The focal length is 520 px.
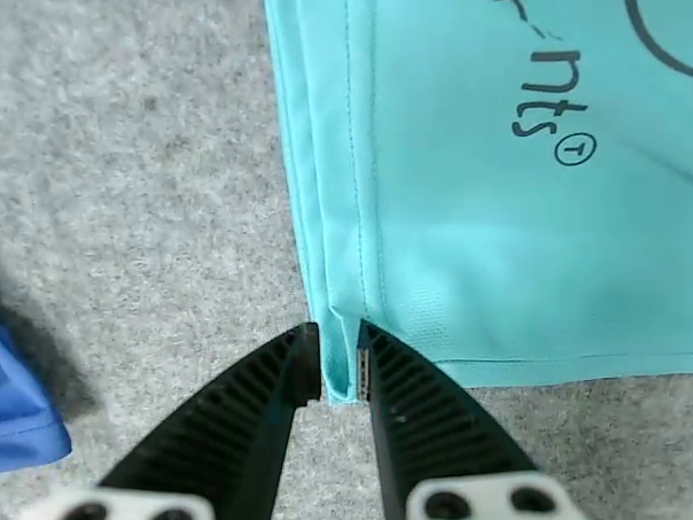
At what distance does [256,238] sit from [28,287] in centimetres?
8.1

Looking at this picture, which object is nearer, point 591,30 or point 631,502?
point 591,30

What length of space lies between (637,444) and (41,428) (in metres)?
0.22

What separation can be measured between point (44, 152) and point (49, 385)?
0.09m

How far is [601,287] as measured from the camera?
0.16m

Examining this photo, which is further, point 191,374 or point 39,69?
point 191,374

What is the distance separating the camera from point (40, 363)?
189mm

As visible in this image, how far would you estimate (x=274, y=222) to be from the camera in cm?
17.1

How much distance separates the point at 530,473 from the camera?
0.262 feet

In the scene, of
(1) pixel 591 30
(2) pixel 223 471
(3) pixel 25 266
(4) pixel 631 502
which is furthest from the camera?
(4) pixel 631 502

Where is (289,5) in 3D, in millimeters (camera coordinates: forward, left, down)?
(141, 15, -69)

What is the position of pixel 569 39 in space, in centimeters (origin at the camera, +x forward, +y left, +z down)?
(14.0, -6.0, -5.9)

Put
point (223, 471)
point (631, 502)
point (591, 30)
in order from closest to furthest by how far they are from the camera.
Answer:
point (223, 471), point (591, 30), point (631, 502)

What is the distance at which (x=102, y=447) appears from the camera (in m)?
0.20

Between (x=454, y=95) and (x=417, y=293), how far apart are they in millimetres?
60

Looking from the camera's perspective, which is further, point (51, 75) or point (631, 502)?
point (631, 502)

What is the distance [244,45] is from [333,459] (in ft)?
0.50

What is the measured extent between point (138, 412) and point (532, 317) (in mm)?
146

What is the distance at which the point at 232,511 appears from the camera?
77 mm

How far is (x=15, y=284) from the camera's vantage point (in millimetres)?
178

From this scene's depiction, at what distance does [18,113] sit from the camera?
0.16 metres

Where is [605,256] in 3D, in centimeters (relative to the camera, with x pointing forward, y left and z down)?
(16.1, -7.9, -0.1)

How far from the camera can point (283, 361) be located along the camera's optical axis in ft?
0.38
